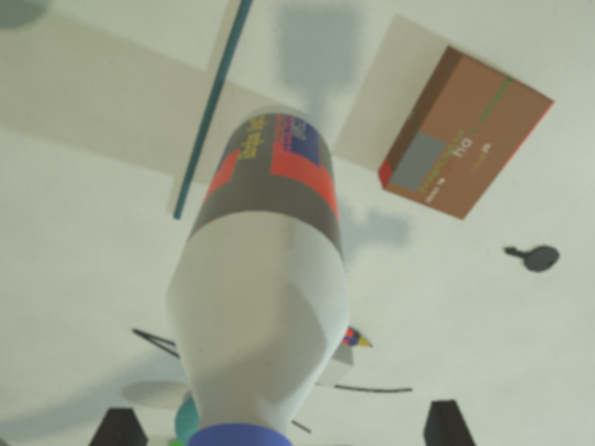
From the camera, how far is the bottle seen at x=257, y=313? approximately 0.117 meters
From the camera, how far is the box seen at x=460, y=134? approximately 0.223 meters
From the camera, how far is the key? approximately 0.310 meters
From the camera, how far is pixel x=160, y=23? approximately 0.211 meters
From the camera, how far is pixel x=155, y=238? approximately 0.301 meters
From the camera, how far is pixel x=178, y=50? approximately 0.219 meters
